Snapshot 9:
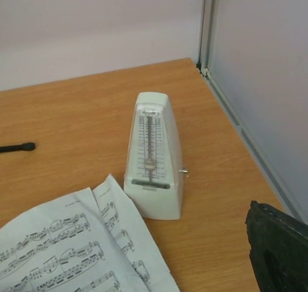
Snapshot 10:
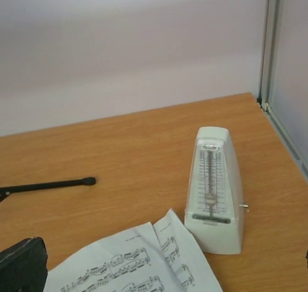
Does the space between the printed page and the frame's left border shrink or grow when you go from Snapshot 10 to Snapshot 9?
shrink
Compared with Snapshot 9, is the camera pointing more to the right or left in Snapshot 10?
left
